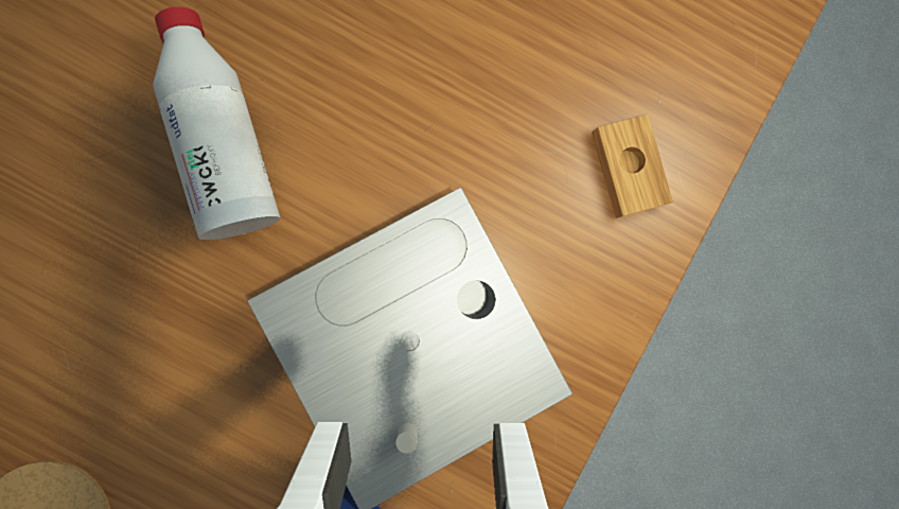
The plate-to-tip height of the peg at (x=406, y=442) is 1.9 cm.
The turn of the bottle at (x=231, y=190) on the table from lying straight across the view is 73 degrees.
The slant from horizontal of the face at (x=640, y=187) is 0 degrees.
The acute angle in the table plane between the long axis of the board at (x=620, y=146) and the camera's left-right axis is 75 degrees.
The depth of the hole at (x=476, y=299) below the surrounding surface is 4.2 cm.
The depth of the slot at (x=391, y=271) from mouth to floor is 0.5 cm.
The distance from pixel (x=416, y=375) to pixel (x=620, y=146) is 23.6 cm.
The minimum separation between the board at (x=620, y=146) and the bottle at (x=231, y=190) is 25.4 cm.
